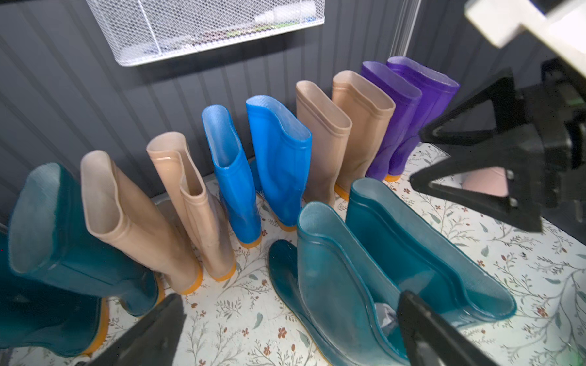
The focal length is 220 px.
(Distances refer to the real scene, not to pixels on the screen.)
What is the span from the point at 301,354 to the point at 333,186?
0.978 feet

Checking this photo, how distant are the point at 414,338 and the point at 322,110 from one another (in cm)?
35.4

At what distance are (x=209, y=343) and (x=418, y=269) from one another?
14.93 inches

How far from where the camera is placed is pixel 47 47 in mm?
364

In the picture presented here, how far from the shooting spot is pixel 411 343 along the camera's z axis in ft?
0.28

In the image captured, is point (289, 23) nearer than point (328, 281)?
No

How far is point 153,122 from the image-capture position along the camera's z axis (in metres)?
0.52

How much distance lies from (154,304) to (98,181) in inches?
9.77

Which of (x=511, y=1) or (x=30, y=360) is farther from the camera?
(x=30, y=360)

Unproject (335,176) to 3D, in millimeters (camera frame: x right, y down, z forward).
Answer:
(86, -14, 451)

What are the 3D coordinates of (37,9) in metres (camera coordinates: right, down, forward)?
(-0.407, -0.258, 0.334)

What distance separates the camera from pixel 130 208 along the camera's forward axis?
0.30m

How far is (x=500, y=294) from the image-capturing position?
18.6 centimetres

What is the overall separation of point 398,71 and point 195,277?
0.60 metres

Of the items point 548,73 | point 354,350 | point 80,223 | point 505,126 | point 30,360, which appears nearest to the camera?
point 548,73

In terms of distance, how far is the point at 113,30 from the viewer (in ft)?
1.01

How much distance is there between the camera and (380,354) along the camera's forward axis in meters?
0.19

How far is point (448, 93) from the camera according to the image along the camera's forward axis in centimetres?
43.1

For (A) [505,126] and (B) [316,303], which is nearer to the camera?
(A) [505,126]

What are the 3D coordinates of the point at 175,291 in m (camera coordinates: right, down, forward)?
(-0.246, 0.211, 0.457)

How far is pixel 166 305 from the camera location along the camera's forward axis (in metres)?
0.08

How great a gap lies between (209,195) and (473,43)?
740 millimetres

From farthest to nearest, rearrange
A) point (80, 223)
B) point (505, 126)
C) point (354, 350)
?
1. point (80, 223)
2. point (354, 350)
3. point (505, 126)
